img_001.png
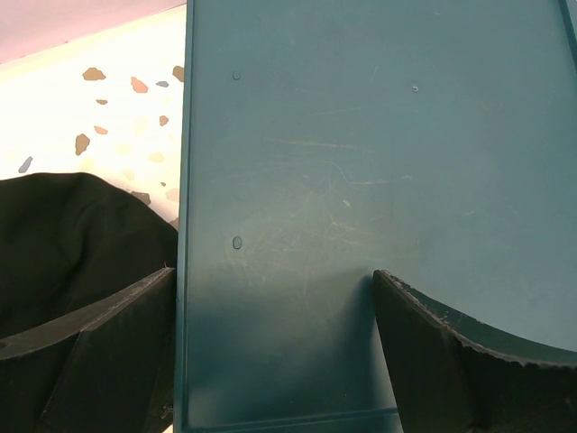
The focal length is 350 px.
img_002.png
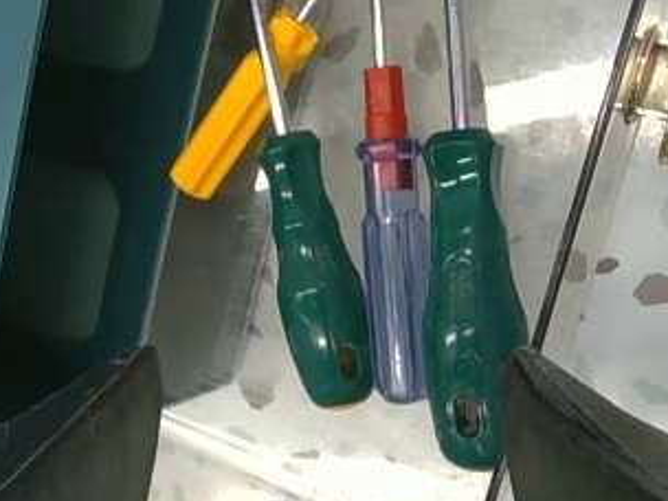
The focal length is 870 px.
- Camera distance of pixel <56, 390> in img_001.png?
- 0.071 m
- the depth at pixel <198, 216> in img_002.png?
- 0.335 m
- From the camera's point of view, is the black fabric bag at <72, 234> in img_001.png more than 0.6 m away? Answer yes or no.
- no
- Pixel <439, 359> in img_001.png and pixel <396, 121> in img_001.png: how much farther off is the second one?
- 0.089 m
